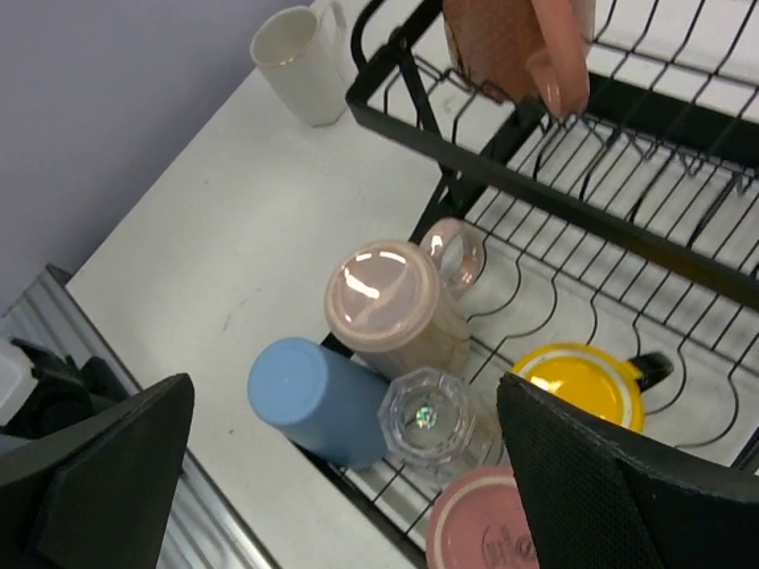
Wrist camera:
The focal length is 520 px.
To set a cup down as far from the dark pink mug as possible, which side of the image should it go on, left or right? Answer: left
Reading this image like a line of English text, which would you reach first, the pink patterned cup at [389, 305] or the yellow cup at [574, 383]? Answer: the pink patterned cup
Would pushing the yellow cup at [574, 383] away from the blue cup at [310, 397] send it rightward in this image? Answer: yes
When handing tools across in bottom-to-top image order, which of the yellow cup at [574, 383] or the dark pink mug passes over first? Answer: the dark pink mug
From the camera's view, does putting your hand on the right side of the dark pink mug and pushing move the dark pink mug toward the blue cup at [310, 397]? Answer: yes
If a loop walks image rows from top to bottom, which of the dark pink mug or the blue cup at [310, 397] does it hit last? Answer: the dark pink mug
